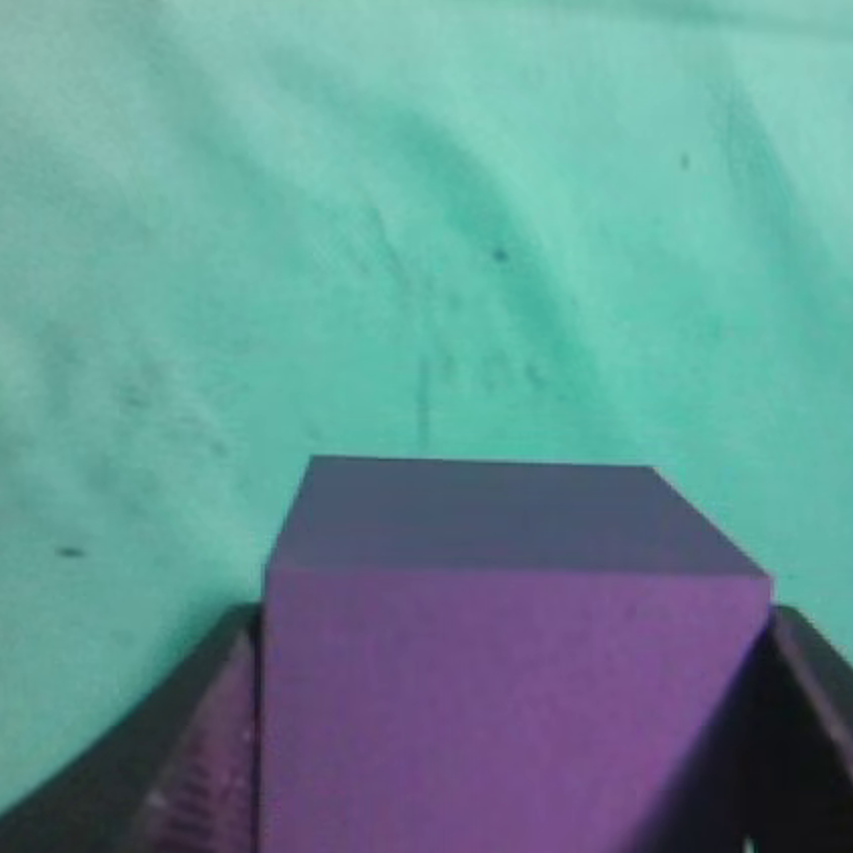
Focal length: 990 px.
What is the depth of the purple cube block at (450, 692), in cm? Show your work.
Actual size ≈ 5.2 cm
Edges: (262, 686), (743, 702)
Size in pixels = sqrt((743 - 262)^2 + (702 - 686)^2) = 481 px
Depth = focal length * actual size / size in pixels = 990 * 5.2 / 481 = 10.7 cm
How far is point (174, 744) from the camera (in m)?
0.085
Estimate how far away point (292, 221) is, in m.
0.223
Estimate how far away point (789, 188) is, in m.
0.236
